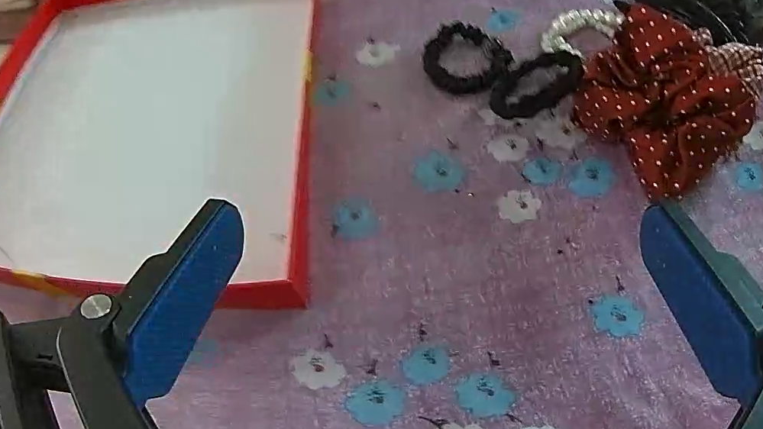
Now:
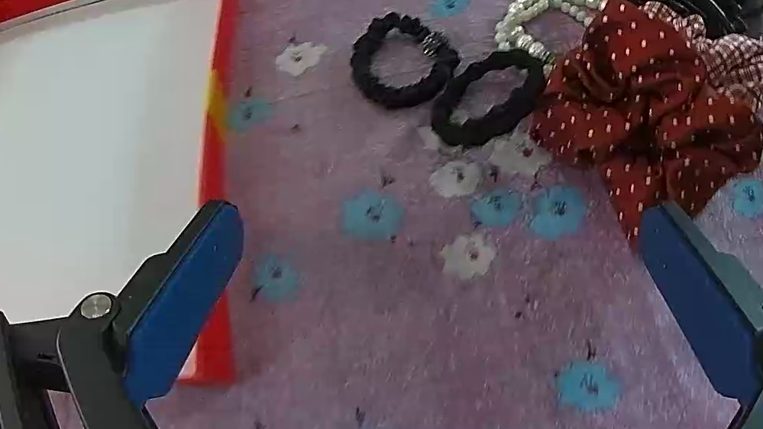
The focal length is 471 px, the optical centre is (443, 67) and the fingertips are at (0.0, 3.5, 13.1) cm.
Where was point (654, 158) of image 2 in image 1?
[669, 127]
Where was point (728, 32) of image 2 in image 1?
[730, 41]
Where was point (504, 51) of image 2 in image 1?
[549, 53]
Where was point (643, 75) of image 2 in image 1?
[659, 63]
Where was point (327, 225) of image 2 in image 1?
[400, 179]
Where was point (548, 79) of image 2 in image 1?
[585, 68]
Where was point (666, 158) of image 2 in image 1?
[678, 124]
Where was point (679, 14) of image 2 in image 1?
[690, 28]
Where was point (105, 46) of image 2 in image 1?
[194, 33]
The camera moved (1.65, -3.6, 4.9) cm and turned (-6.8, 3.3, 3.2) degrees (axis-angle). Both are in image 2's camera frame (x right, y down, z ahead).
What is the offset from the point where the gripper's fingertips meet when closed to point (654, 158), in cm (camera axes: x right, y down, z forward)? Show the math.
In image 1: (669, 127)
Lens distortion: large, but it mostly cancels out here
Corrected for the turn = (669, 127) rotated by (6.8, -3.3, -3.2) degrees = (637, 58)
Disparity in y = 58 - 158 = -100 px
Pixels from centre = 58 - 67 = -9 px
Depth = (focal length * move down - pixels from centre * move ahead) / disparity = (471 * (-3.6) - (-9) * 4.9) / (-100) = (-1695.6 - (-44.1)) / (-100) = -1651.5 / (-100) = 16.5 cm
Right of the camera ≈ 8.1 cm
Down from the camera ≈ 3.5 cm
Offset = (right, down, depth) - fingertips = (8.1, 3.5, 16.5) - (0.0, 3.5, 13.1) = (8.1, 0.0, 3.4) cm
Between the fingers? no
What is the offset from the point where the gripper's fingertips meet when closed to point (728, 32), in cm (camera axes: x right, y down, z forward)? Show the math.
In image 1: (730, 41)
Lens distortion: large, but it mostly cancels out here
Corrected for the turn = (730, 41) rotated by (6.8, -3.3, -3.2) degrees = (695, -29)
Disparity in y = -29 - 32 = -61 px
Pixels from centre = -29 - 67 = -96 px
Depth = (focal length * move down - pixels from centre * move ahead) / disparity = (471 * (-3.6) - (-96) * 4.9) / (-61) = (-1695.6 - (-470.4)) / (-61) = -1225.2 / (-61) = 20.1 cm
Right of the camera ≈ 14.0 cm
Down from the camera ≈ -1.7 cm
Offset = (right, down, depth) - fingertips = (14.0, -1.7, 20.1) - (0.0, 3.5, 13.1) = (14.0, -5.2, 7.0) cm
Between the fingers? no
